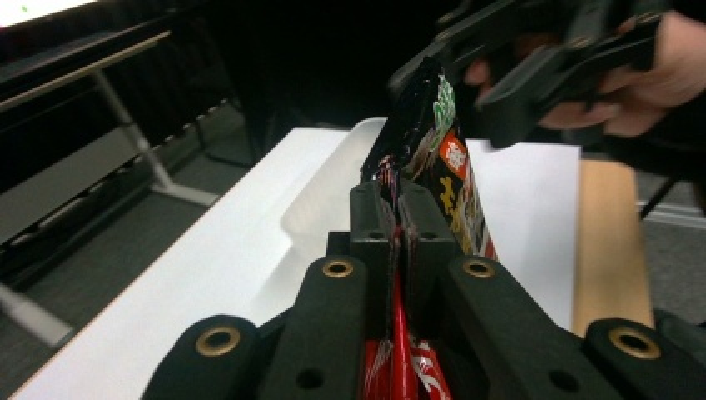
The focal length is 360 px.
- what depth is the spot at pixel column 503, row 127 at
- 14.1 centimeters
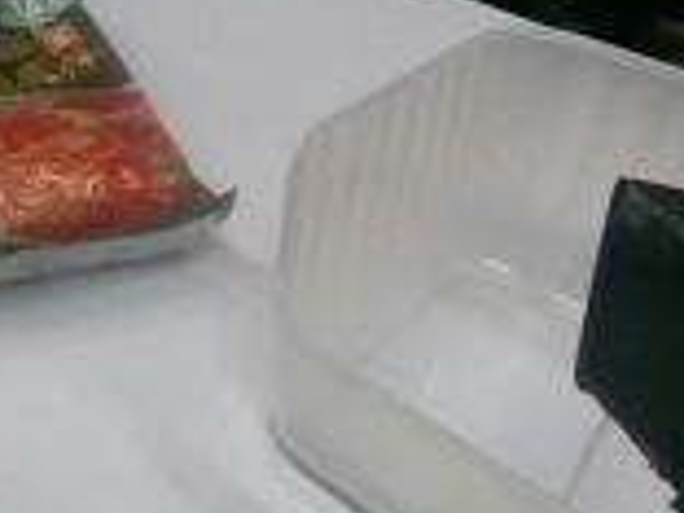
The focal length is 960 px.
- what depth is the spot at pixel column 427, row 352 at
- 33.3 centimeters
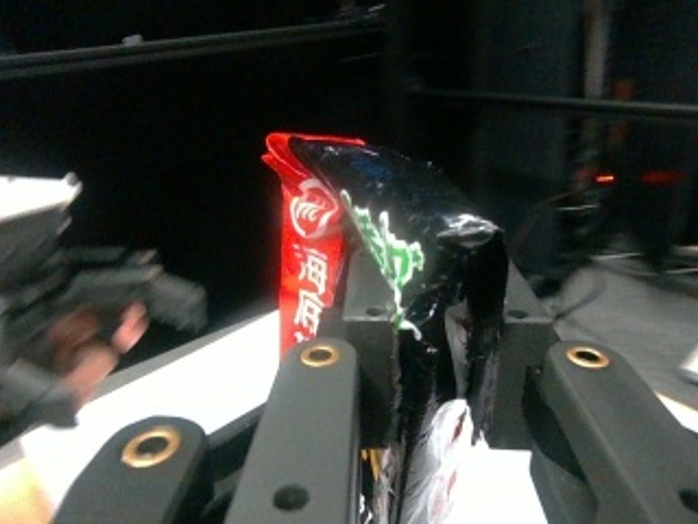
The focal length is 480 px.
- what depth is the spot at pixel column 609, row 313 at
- 169.0 centimeters
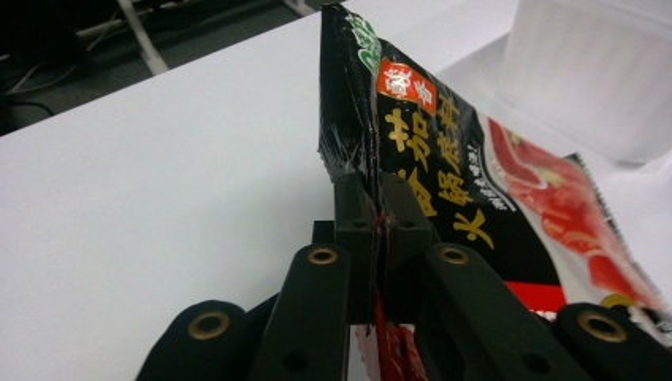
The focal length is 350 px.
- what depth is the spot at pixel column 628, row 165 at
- 25.1 centimeters
